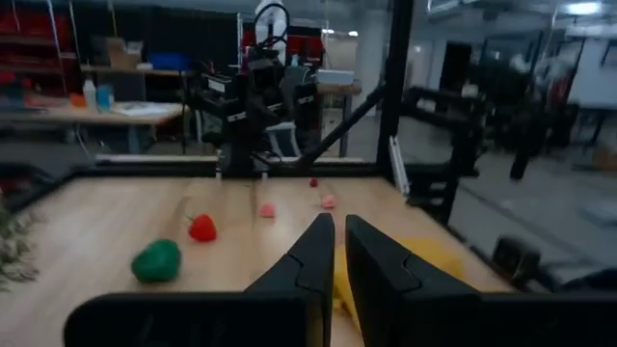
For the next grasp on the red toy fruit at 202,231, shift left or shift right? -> Left
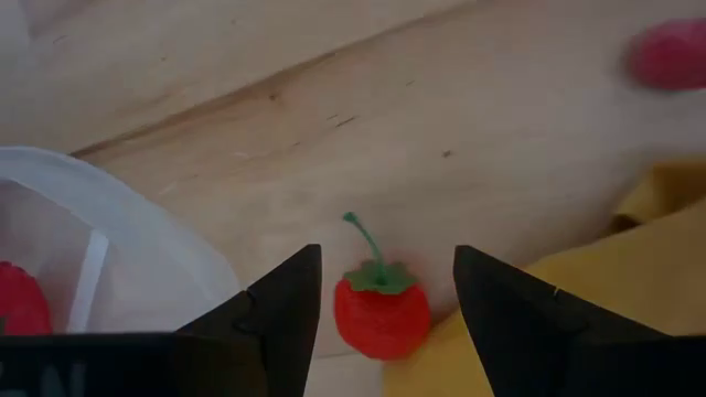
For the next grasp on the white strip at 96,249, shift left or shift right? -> Left
